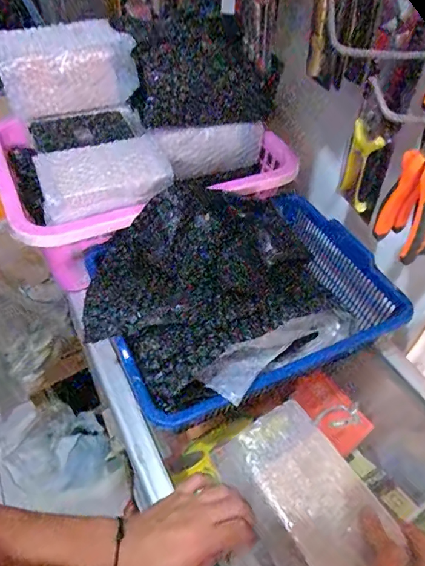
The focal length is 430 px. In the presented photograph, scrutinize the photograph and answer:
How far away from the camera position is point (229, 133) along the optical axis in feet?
2.126

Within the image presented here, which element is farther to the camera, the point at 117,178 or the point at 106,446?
the point at 106,446

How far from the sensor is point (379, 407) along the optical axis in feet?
2.553

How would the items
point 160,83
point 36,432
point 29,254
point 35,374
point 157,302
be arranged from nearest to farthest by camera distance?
point 157,302 → point 160,83 → point 29,254 → point 35,374 → point 36,432

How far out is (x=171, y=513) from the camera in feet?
1.249

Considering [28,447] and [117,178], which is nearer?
[117,178]

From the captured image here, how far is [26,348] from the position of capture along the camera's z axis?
918 millimetres

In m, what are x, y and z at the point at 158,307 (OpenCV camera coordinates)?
(-0.059, 0.027, 0.468)

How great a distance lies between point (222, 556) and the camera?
1.218 ft

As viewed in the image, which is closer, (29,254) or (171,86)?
(171,86)

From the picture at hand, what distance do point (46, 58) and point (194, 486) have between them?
0.546 metres

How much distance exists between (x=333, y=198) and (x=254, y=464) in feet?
1.532

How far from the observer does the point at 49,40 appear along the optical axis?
0.559 meters

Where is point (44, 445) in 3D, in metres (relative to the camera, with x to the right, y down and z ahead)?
(-0.473, 0.460, 1.200)

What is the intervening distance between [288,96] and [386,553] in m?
0.581

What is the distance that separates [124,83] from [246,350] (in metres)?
0.440

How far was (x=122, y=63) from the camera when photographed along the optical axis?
61.0cm

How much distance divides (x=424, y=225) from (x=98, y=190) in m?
0.358

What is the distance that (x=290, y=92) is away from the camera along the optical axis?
2.092 feet

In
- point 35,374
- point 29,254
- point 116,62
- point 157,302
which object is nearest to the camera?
point 157,302

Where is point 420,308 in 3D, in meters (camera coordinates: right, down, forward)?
(0.293, 0.035, 0.600)

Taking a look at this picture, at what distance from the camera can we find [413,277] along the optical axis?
0.616 metres

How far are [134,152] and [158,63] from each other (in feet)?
0.371
